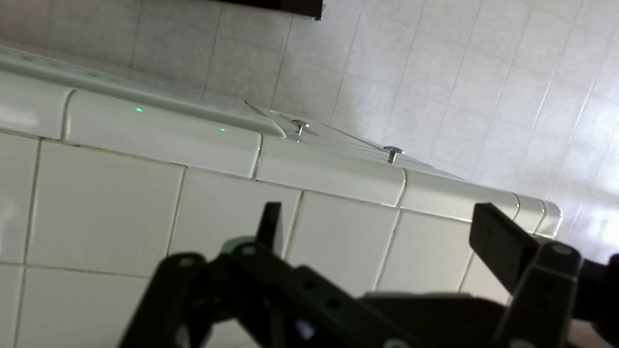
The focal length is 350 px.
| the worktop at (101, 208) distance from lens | 0.304m. |
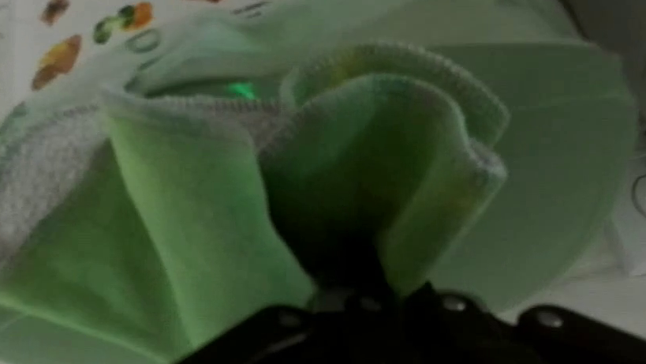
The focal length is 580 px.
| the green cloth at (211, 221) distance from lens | 0.133m. |
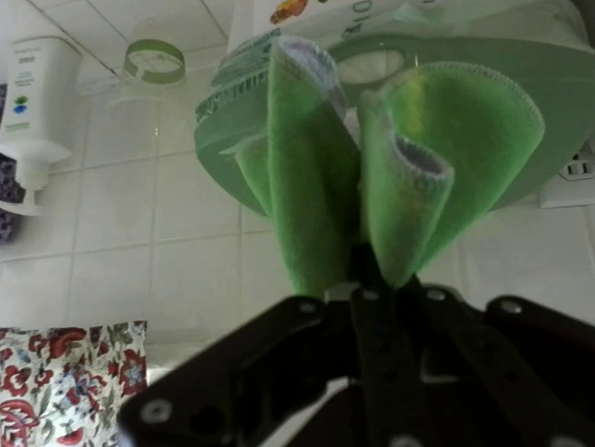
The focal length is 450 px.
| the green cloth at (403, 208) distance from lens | 0.135m. |
